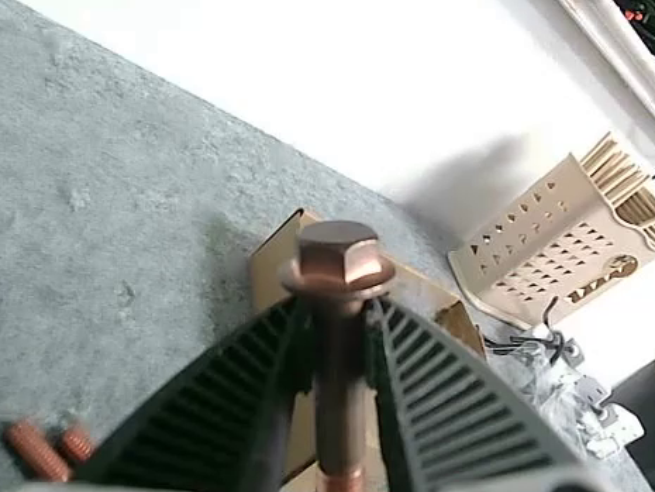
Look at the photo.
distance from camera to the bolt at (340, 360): 11 centimeters
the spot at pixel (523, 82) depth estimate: 57 centimeters
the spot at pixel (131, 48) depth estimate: 44 centimeters
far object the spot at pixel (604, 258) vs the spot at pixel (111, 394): the spot at pixel (604, 258)
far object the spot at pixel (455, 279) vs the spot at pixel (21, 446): the spot at pixel (455, 279)
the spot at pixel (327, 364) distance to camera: 11 centimeters
